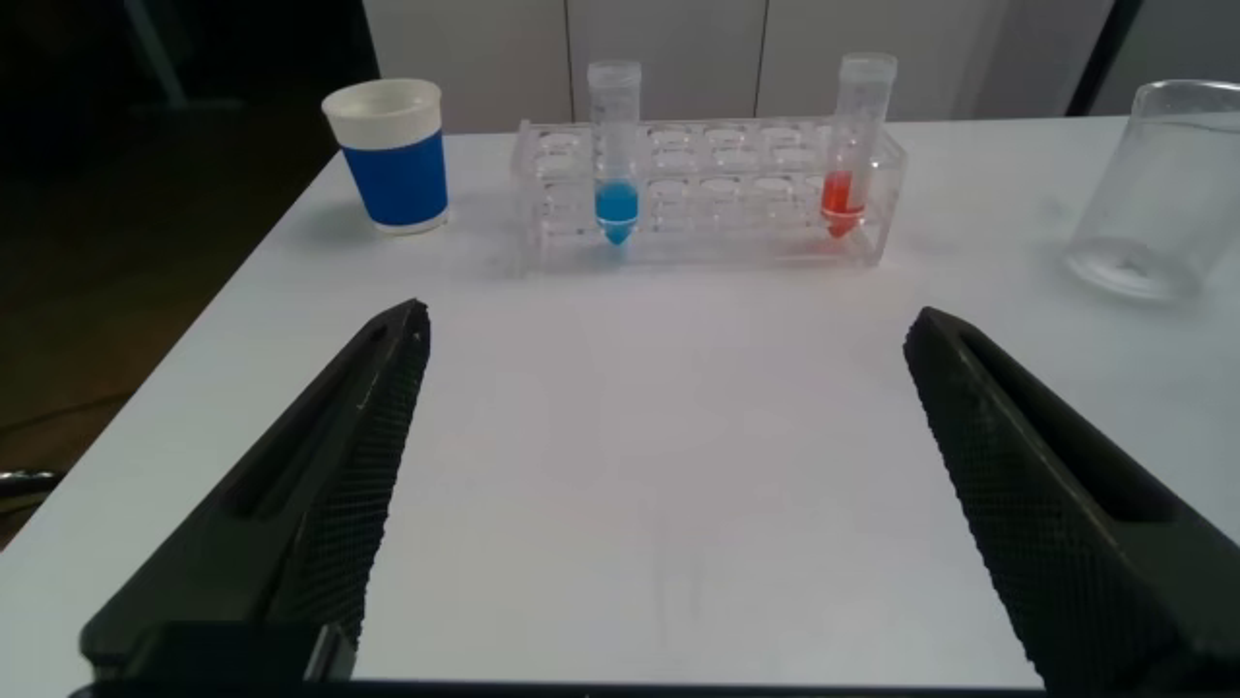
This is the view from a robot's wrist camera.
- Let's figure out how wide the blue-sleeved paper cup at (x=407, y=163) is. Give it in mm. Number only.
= 63
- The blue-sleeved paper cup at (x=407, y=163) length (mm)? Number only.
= 107
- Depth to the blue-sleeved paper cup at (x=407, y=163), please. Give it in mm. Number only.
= 426
